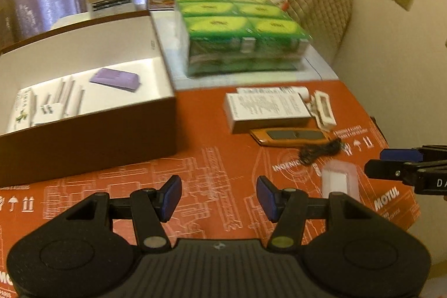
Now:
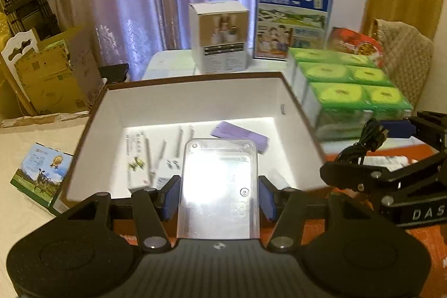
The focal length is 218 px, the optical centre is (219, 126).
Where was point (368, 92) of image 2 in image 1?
[253, 23]
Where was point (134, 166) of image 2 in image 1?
[19, 119]
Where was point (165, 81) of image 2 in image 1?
[45, 36]
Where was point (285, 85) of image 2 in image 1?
[151, 20]
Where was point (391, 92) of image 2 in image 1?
[283, 24]
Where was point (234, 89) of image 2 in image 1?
[105, 33]
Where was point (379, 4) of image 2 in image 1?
out of view
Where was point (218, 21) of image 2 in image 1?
out of view
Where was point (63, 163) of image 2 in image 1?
out of view
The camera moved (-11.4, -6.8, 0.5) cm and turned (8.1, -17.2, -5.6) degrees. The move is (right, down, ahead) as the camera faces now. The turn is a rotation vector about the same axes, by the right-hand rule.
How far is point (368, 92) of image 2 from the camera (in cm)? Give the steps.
In image 1: (253, 23)
Lens distortion: too large to triangulate
Estimated depth ≈ 39.0 cm
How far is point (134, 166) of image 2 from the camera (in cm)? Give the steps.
In image 1: (19, 119)
Lens distortion: too large to triangulate
Estimated depth ≈ 35.5 cm
